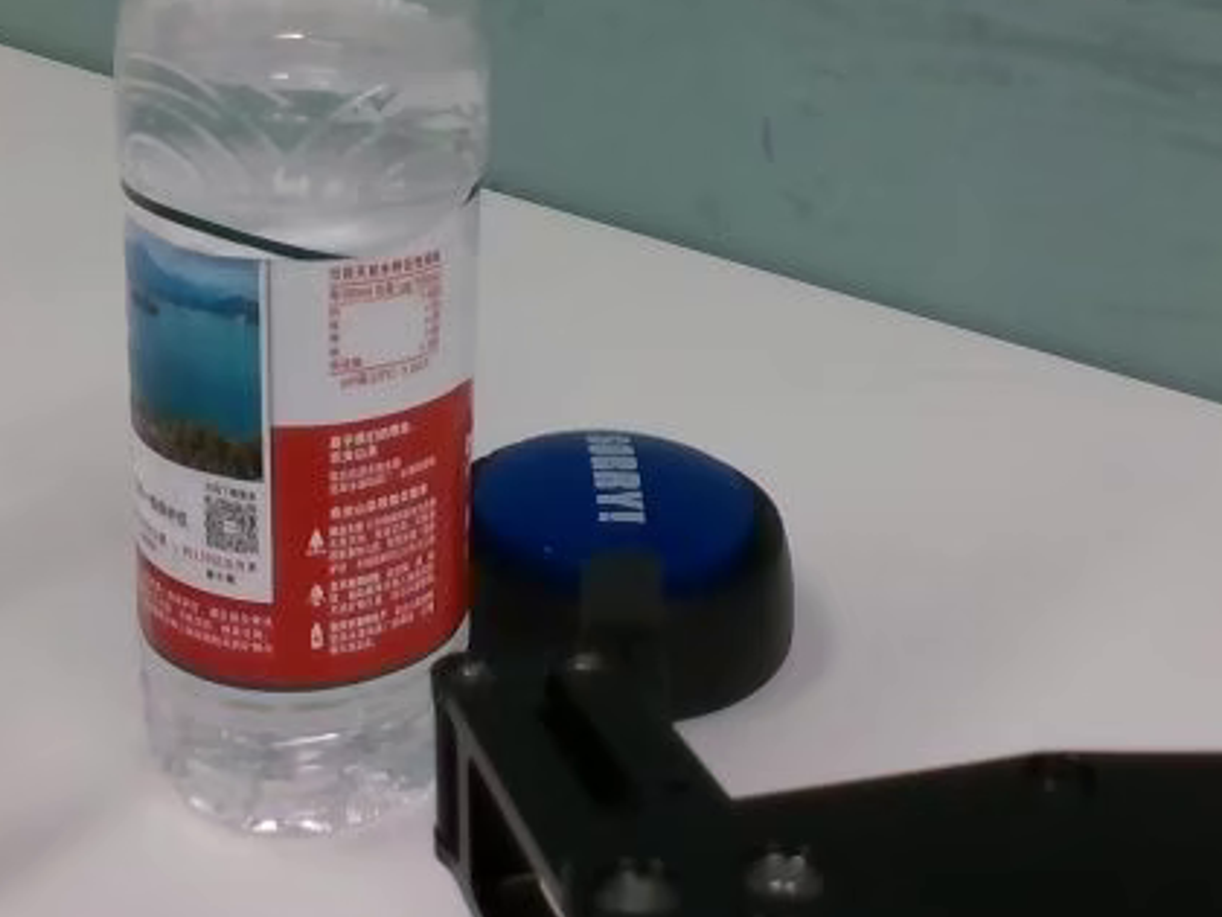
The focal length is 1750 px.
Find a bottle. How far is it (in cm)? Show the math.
Location: (301, 68)
Edge pixels: (129, 219), (475, 219)
Size in the image = 475 − 129 = 346 px
Real size ≈ 5.9 cm
Depth = focal length × real size / size in the image = 1750 × 5.9 / 346 = 29.8 cm
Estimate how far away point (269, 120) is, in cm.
28.2
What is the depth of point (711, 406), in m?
0.53
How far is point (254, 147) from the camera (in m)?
0.28
